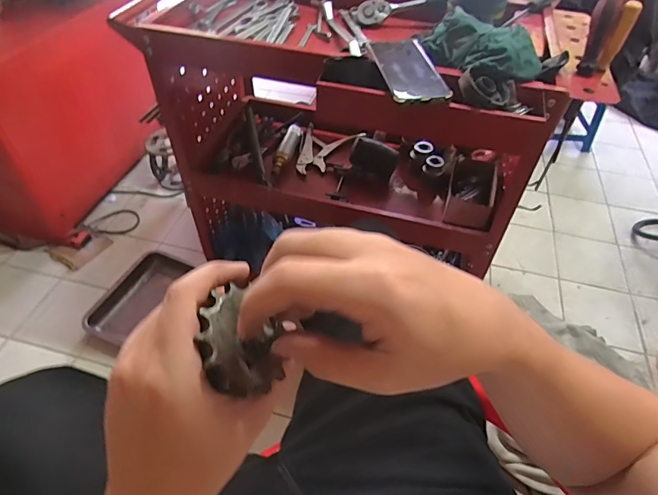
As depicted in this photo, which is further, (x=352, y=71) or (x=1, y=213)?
(x=1, y=213)

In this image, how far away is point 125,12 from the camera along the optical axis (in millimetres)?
674

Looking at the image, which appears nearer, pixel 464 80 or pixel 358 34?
pixel 464 80

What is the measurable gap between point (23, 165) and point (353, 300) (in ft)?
4.46

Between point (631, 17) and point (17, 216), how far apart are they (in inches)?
55.46

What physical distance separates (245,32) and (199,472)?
0.74 metres

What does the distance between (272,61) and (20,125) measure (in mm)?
748

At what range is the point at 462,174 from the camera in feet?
2.93

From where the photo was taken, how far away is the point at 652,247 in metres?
1.26

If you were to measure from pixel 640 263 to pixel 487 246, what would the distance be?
763 mm

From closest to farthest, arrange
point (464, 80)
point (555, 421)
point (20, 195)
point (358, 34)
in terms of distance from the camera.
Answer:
point (555, 421) → point (464, 80) → point (358, 34) → point (20, 195)

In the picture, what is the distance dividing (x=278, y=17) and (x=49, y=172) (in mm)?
900

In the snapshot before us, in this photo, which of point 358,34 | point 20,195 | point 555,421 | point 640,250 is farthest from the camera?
point 640,250

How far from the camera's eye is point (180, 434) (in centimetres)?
19.6

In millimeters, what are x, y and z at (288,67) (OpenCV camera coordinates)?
(-98, -433, 1020)

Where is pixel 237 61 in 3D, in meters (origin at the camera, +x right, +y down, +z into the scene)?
(-0.212, -0.429, 0.978)

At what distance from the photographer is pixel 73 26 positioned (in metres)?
1.22

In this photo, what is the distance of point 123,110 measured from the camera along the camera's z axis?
4.577ft

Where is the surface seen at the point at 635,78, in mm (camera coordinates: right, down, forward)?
(1114, -613, 1534)

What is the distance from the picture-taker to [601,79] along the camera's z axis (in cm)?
59.1

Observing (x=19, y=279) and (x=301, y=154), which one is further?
(x=19, y=279)

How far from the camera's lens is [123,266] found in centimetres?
119.9

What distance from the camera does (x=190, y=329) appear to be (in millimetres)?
198
